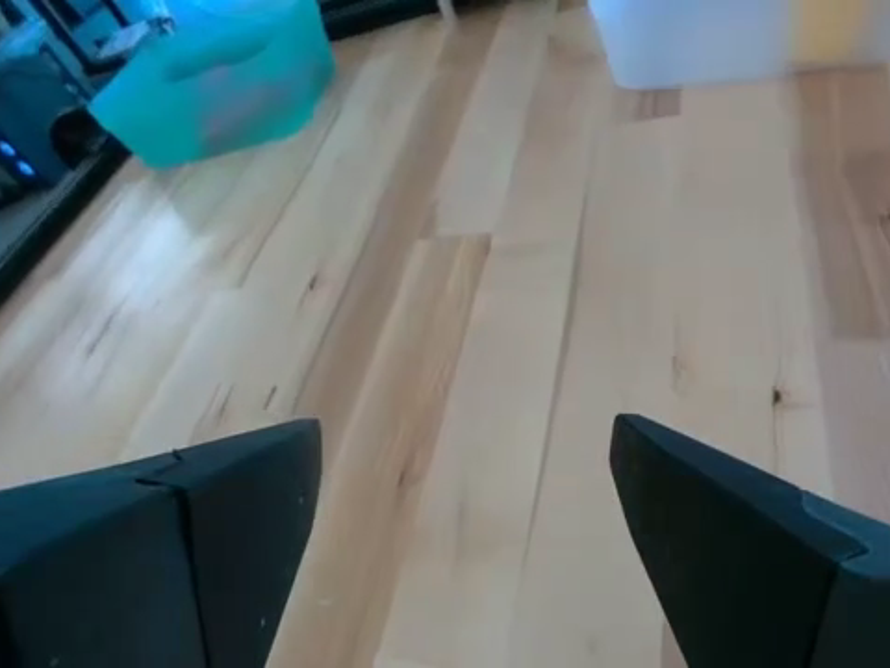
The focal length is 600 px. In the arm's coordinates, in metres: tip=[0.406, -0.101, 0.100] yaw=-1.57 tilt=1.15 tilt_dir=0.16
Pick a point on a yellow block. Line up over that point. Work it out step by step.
Yellow block: pixel (833, 38)
Spot straight below the gripper: (559, 637)
Offset right in the picture ≈ 0.178 m
Offset up in the picture ≈ 0.243 m
Picture right, in the arm's axes = (cos(yaw), sin(yaw)) = (cos(-1.57), sin(-1.57)) = (0.001, -1.000)
Picture up, in the arm's axes = (-sin(yaw), cos(yaw)) = (1.000, 0.001)
Move = offset right · picture right + offset up · picture up = 0.178 · (0.001, -1.000) + 0.243 · (1.000, 0.001) = (0.243, -0.178) m
New position = tip + move = (0.406, -0.101) + (0.243, -0.178) = (0.649, -0.279) m
Distance to move = √(0.243² + (-0.178)²) = 0.301 m
Lined up before moving (within 0.02 m)? 0.301 ≥ 0.02, so no
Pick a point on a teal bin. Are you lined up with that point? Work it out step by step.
Teal bin: pixel (219, 89)
Spot straight below the gripper: (559, 637)
Offset right in the picture ≈ -0.184 m
Offset up in the picture ≈ 0.398 m
Picture right, in the arm's axes = (cos(yaw), sin(yaw)) = (cos(-1.57), sin(-1.57)) = (0.001, -1.000)
Picture up, in the arm's axes = (-sin(yaw), cos(yaw)) = (1.000, 0.001)
Move = offset right · picture right + offset up · picture up = -0.184 · (0.001, -1.000) + 0.398 · (1.000, 0.001) = (0.398, 0.184) m
New position = tip + move = (0.406, -0.101) + (0.398, 0.184) = (0.804, 0.083) m
Distance to move = √(0.398² + 0.184²) = 0.438 m
Lined up (within 0.02 m)? 0.438 ≥ 0.02, so no
